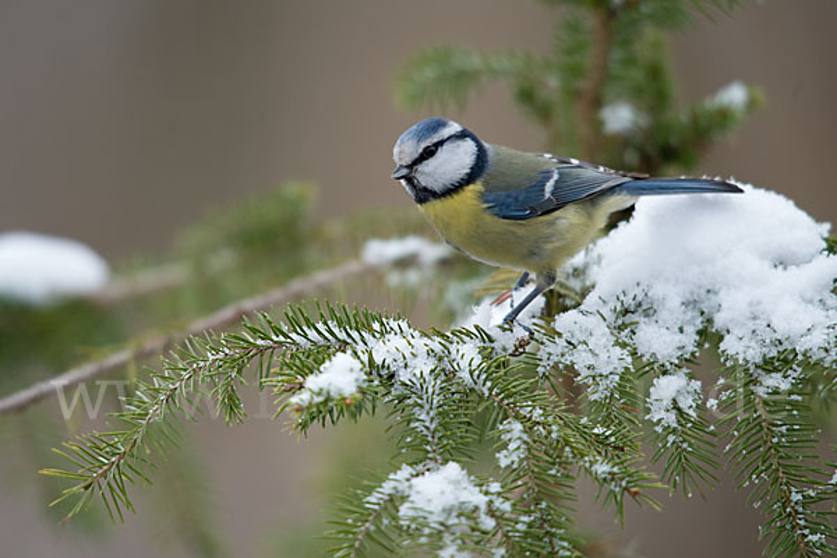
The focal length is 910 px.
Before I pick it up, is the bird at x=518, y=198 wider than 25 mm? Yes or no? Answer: Yes
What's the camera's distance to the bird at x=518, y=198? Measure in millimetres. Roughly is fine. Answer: 286
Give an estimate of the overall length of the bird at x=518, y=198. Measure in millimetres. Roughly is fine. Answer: 110
